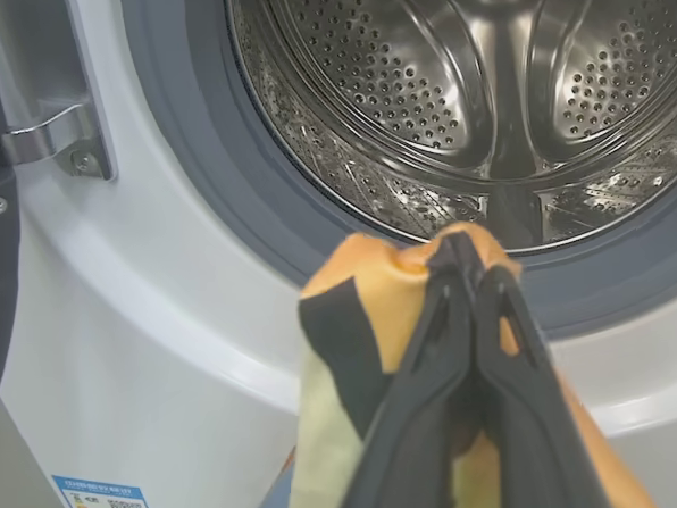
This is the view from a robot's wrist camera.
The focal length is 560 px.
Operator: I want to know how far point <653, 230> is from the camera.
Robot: 11.4 in
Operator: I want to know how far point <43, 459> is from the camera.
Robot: 17.7 in
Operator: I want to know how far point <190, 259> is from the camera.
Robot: 13.2 in
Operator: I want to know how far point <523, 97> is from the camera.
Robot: 20.8 in
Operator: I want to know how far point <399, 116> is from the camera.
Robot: 21.9 in
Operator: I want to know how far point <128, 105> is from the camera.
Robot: 11.0 in
